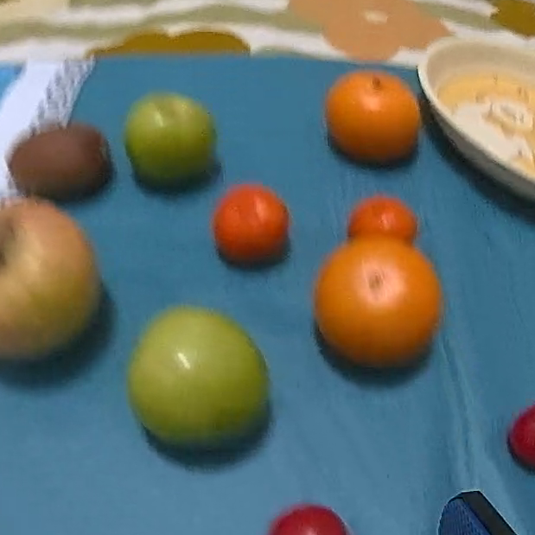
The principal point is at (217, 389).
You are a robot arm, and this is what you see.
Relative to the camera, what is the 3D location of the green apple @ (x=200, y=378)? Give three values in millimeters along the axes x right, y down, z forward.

(-6, 14, 191)

